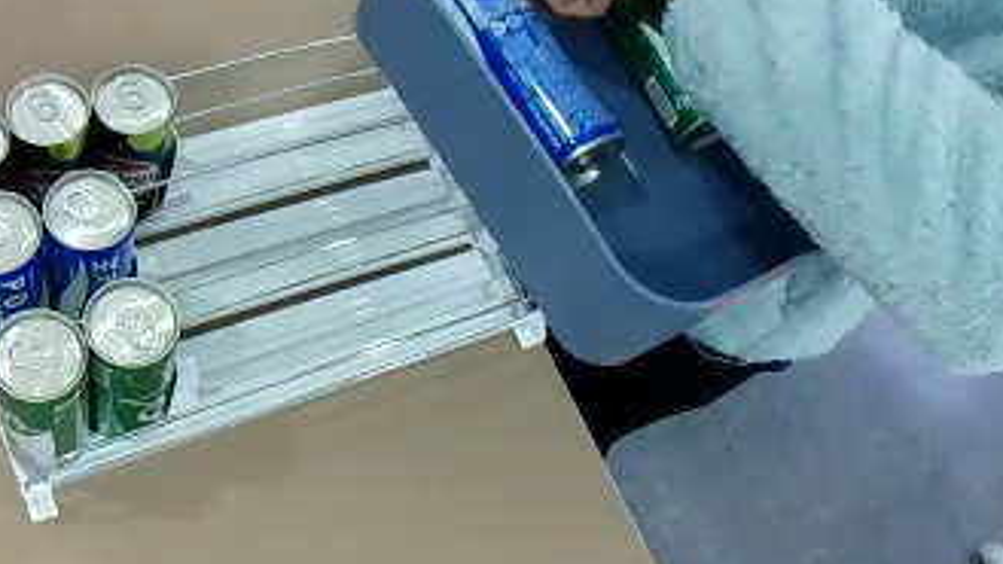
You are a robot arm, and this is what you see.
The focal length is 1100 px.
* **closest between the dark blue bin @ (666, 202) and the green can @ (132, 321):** green can
